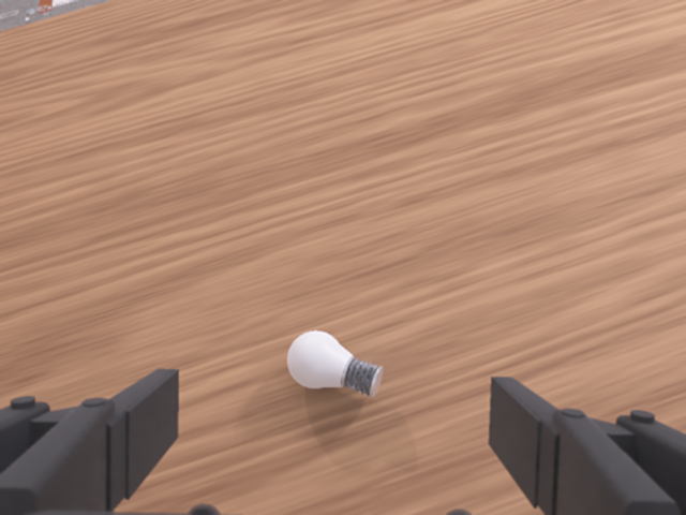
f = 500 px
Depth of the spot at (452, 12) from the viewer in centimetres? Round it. ~46 centimeters
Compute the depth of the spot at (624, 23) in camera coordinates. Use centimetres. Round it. ~42 centimeters
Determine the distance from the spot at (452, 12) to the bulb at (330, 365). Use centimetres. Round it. ~37 centimeters
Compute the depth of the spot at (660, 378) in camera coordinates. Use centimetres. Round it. ~25 centimeters
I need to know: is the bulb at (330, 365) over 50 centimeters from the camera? no
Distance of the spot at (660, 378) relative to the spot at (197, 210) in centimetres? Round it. ~30 centimeters
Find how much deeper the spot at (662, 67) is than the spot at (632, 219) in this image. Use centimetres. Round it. ~7 centimeters
